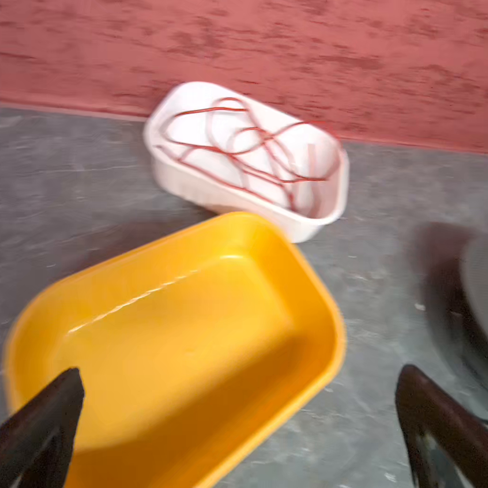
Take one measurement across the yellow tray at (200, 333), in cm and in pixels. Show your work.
True size ≈ 17.5 cm
Edge pixels: (104, 262), (247, 454)
Size in pixels = √((247 - 104)² + (454 - 262)²) = 239 px
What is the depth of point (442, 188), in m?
0.56
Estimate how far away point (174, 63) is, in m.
0.44
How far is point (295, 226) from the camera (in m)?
0.35
